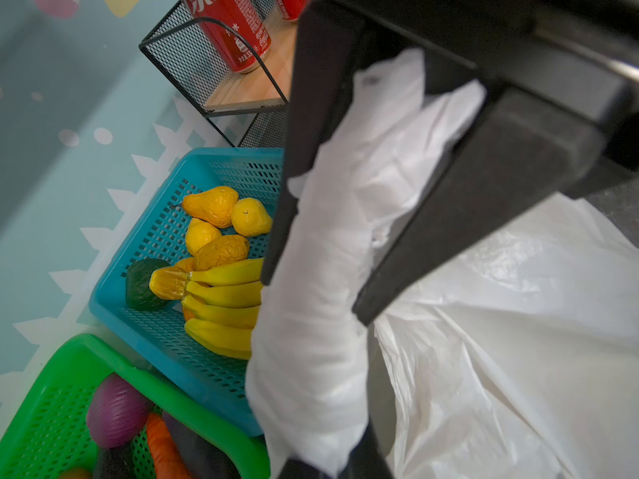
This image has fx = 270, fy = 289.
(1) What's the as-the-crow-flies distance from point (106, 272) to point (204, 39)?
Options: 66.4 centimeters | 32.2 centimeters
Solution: 32.2 centimeters
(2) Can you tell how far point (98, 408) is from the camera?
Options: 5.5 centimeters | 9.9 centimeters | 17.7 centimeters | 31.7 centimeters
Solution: 31.7 centimeters
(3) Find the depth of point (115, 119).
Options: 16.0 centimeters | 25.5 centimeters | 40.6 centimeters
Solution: 40.6 centimeters
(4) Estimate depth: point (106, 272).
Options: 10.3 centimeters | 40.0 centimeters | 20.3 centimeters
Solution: 40.0 centimeters
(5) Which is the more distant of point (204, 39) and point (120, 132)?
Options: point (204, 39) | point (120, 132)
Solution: point (120, 132)
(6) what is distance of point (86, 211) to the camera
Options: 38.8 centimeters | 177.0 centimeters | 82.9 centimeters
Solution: 38.8 centimeters
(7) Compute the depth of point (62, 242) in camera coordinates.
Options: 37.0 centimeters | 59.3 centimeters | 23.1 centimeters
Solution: 37.0 centimeters
